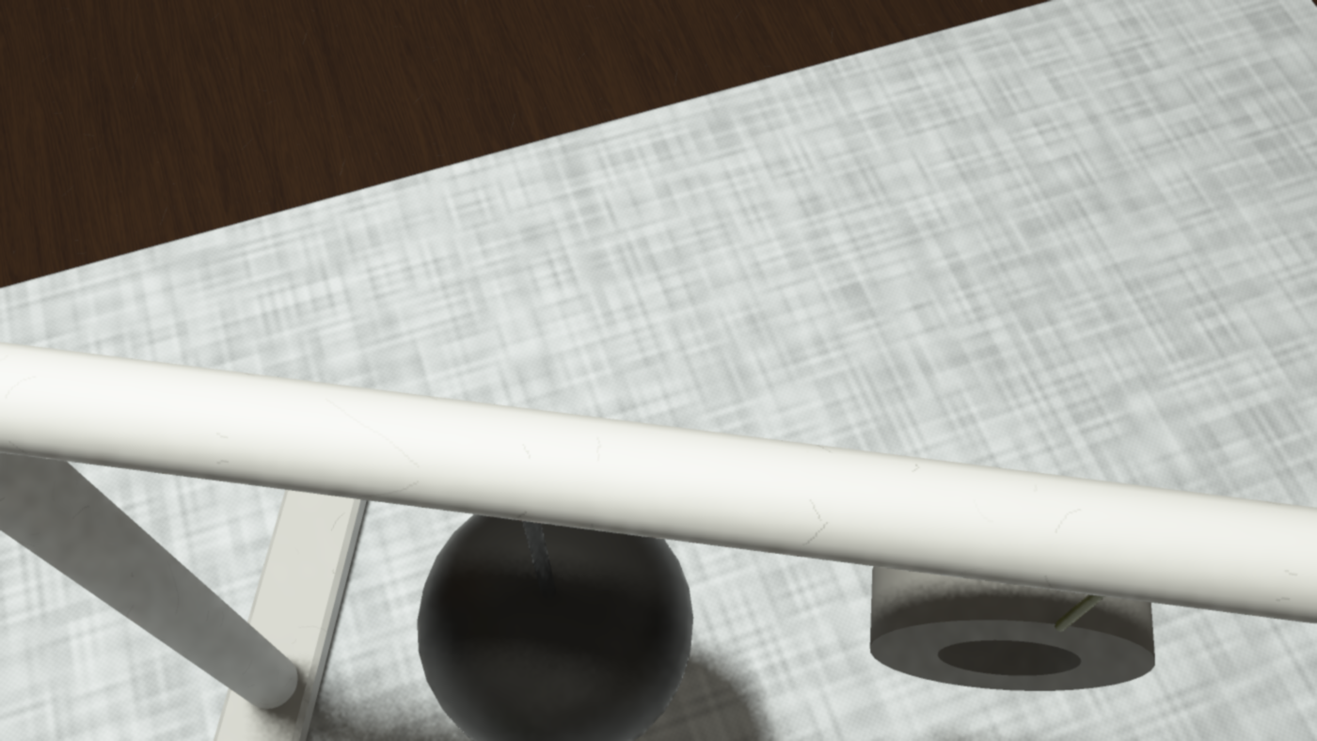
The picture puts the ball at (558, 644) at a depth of 27.9cm.
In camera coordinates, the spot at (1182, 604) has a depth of 20.1cm.
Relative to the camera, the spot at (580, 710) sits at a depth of 28.3cm.
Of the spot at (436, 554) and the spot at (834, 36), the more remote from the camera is the spot at (834, 36).
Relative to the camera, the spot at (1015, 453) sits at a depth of 49.3cm.
